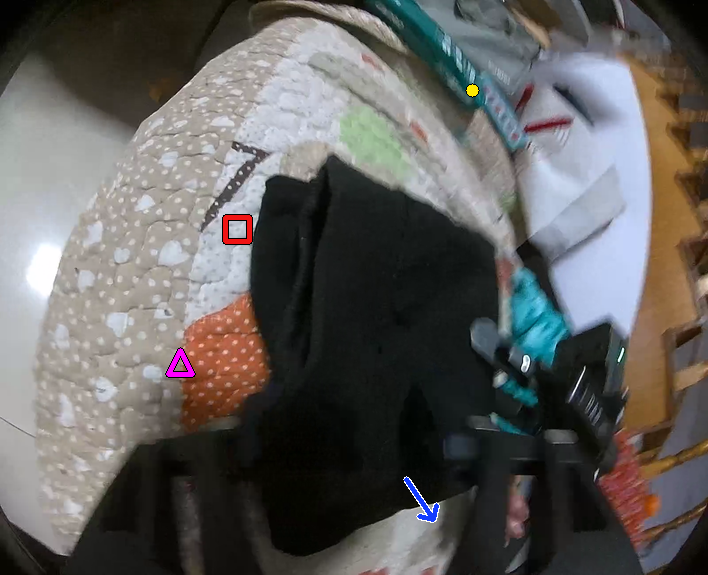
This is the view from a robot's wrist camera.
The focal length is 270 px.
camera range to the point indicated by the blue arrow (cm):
18.3
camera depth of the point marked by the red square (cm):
12.3
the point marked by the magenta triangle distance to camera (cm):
9.5
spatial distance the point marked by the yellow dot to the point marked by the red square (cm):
50.6
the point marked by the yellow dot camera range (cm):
35.9
